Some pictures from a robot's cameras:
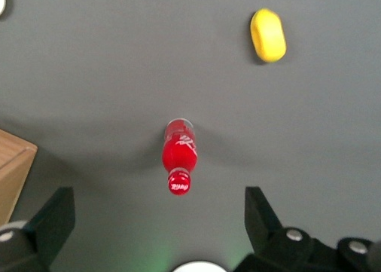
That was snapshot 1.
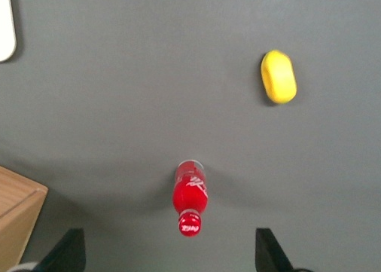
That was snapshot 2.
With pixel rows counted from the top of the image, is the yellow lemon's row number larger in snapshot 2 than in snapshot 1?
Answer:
Yes
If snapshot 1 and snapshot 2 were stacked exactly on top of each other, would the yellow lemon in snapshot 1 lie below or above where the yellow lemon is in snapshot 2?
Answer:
Above
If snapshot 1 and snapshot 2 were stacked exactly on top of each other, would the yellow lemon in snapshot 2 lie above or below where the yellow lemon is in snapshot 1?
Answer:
Below
